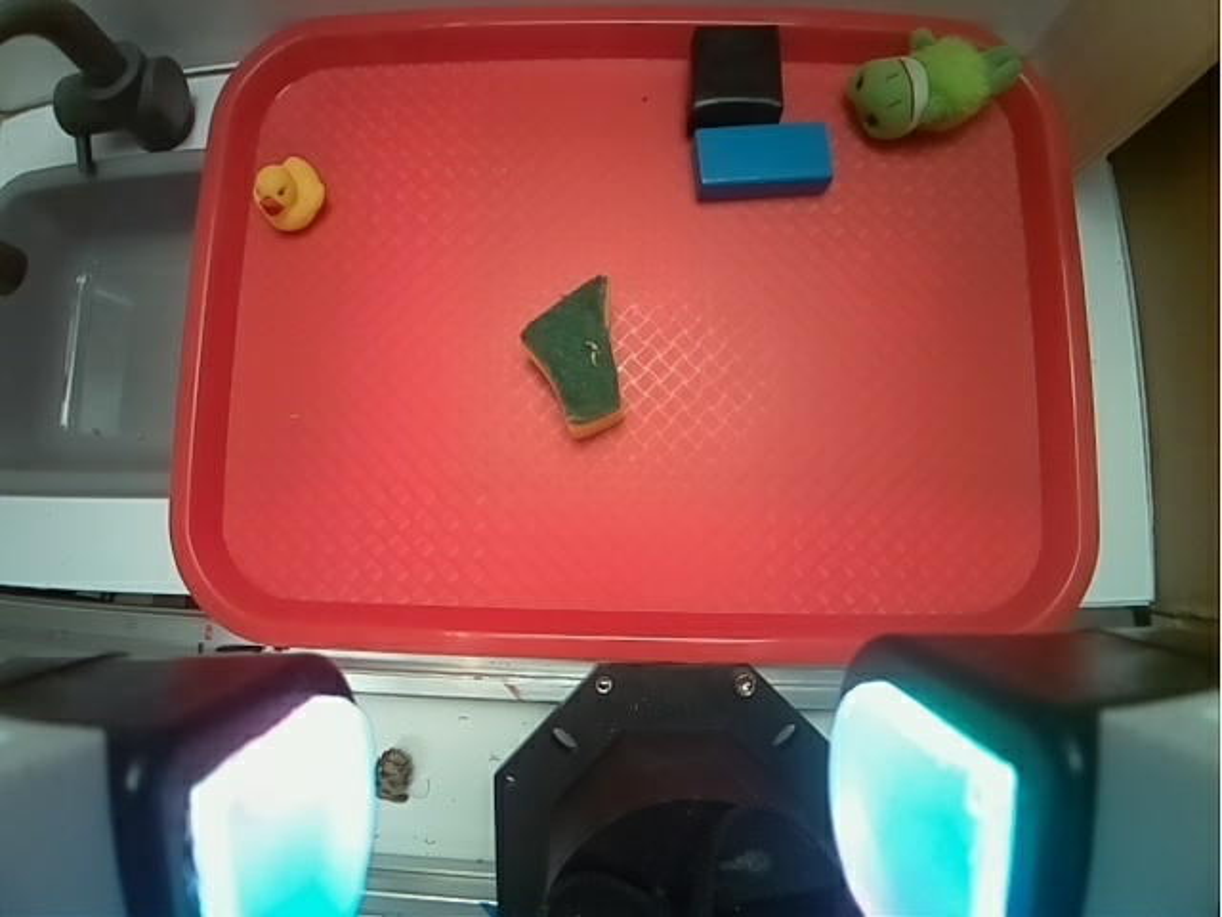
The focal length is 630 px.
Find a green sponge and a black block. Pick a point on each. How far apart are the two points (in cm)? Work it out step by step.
Green sponge: pixel (581, 354), depth ≈ 25.6 cm
Black block: pixel (736, 77), depth ≈ 27.4 cm
Gap in the image plane ≈ 14.6 cm
Depth gap = 27.4 - 25.6 = 1.8 cm
Distance = sqrt(gap in the image plane^2 + depth gap^2) = sqrt(14.6^2 + 1.8^2) = 14.7 cm
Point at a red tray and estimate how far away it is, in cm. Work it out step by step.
Position in the image: (632, 593)
Edges: (186, 337), (1085, 337)
Apparent size = 1085 - 186 = 899 px
Real size ≈ 41.0 cm
Depth = focal length * real size / apparent size = 630 * 41.0 / 899 = 28.7 cm
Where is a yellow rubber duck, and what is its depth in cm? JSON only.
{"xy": [287, 191], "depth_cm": 28.3}
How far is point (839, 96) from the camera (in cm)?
29.2
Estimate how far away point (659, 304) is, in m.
0.29
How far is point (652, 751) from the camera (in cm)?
23.5
